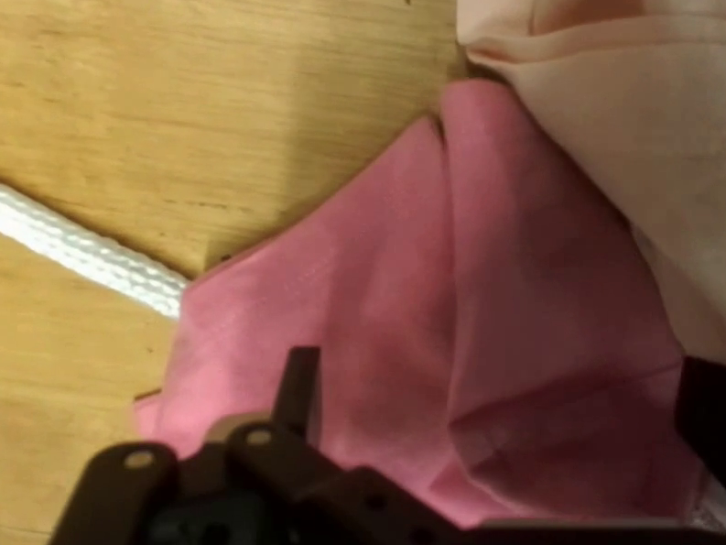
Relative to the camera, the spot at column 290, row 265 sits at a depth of 19.7 cm.
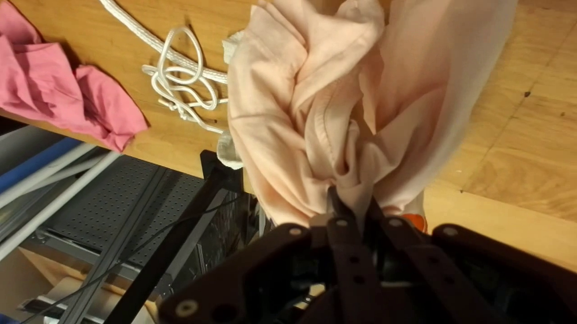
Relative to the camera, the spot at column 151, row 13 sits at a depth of 41.8 cm.
